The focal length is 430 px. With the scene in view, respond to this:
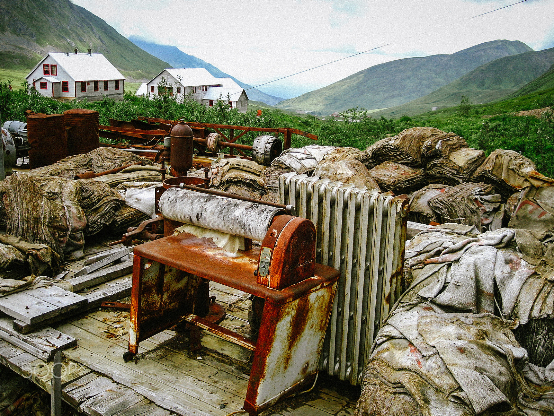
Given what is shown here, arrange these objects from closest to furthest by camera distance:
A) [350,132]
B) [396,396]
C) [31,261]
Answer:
[396,396] < [31,261] < [350,132]

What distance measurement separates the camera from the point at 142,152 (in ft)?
33.2

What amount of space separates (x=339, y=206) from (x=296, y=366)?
116cm

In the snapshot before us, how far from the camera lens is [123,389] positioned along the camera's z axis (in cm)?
319

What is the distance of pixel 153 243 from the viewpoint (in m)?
3.39

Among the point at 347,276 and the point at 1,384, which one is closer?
the point at 347,276

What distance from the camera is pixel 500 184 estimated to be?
18.2ft

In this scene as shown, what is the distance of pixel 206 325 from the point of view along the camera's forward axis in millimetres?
3594

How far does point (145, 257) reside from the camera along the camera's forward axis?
10.8 ft

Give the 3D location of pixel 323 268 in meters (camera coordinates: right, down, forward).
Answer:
(0.34, 0.44, 3.12)

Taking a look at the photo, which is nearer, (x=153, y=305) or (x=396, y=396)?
(x=396, y=396)

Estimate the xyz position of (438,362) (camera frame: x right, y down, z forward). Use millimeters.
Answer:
(799, 763, 2127)

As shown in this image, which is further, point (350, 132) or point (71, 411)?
point (350, 132)

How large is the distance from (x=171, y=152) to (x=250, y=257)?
7.40 feet

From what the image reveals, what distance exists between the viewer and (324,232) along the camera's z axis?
10.6ft

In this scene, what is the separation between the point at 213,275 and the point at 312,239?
27.6 inches

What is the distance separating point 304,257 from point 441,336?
0.96 metres

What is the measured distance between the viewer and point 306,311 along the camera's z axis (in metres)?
2.85

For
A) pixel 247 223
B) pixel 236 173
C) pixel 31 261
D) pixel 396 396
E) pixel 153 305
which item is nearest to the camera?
pixel 396 396

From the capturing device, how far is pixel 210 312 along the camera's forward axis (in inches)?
168

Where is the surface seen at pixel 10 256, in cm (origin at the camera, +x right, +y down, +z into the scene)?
(-286, 51, 461)

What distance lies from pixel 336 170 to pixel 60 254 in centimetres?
373

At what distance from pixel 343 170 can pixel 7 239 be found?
4.18 metres
